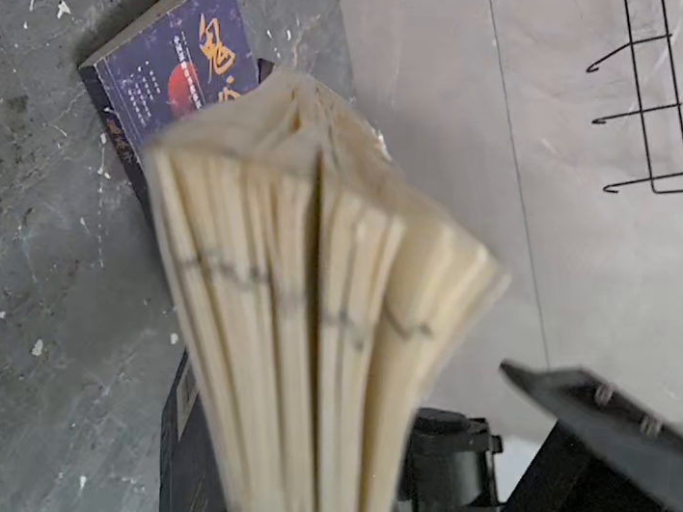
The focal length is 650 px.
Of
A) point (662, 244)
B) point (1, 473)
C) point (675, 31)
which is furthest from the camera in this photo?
point (662, 244)

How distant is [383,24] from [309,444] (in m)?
0.831

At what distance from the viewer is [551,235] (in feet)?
2.840

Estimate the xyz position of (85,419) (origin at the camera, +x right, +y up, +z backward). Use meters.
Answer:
(-0.135, -0.076, -0.357)

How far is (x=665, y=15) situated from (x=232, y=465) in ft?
2.679

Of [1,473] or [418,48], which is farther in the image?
[418,48]

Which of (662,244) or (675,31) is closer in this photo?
(675,31)

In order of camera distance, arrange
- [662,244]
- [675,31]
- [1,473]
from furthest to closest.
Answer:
[662,244], [675,31], [1,473]

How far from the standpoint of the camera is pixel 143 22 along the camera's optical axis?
0.386 metres

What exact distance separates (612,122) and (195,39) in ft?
1.860

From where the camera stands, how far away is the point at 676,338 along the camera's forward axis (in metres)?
0.862

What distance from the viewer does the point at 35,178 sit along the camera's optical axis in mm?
322

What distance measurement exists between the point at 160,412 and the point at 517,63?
603mm

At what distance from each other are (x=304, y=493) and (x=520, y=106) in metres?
0.812

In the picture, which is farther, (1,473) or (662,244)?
(662,244)

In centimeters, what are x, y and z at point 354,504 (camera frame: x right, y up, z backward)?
(0.1, -2.2, -7.2)

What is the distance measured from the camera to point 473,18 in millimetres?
805

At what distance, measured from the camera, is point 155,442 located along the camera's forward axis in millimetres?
412

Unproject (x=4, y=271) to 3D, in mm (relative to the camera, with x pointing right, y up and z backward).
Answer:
(-160, -5, -306)

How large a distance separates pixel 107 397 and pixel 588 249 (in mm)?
660

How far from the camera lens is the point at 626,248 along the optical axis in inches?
33.08

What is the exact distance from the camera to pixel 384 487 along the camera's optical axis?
0.074 meters

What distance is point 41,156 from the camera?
12.87 inches
